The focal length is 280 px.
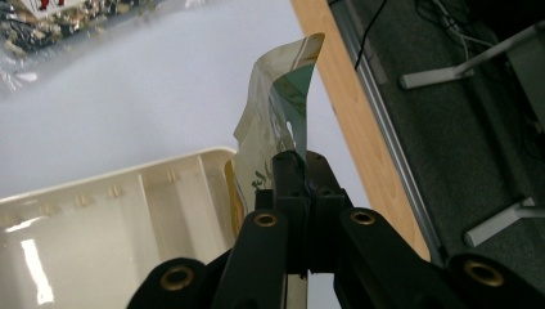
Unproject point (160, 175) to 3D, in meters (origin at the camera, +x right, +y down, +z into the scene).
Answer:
(-0.104, 0.020, 0.259)

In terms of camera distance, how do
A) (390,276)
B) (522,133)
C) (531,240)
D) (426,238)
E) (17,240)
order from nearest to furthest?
(390,276) < (17,240) < (426,238) < (531,240) < (522,133)

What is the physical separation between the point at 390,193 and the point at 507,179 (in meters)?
1.53

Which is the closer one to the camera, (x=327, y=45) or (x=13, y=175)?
(x=13, y=175)

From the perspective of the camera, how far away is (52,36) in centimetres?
25.8

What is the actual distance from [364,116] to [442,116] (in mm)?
1256

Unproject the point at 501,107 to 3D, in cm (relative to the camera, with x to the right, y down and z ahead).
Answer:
(131.4, -27.0, 158.6)

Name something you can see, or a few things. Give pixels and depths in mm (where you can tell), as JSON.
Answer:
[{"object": "pouch", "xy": [276, 110]}, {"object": "tray", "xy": [122, 213], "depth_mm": 254}]

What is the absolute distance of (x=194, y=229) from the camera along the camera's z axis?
27.3 cm

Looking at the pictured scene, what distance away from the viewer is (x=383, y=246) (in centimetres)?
6.1

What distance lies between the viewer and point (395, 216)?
376 millimetres

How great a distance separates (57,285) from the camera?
229mm

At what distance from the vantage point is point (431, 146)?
4.399ft

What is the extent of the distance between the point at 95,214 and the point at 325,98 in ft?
0.92

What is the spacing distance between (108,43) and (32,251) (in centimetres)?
20.4

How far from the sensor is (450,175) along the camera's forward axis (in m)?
1.34

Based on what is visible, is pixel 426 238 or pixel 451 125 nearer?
pixel 426 238

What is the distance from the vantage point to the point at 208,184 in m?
0.29
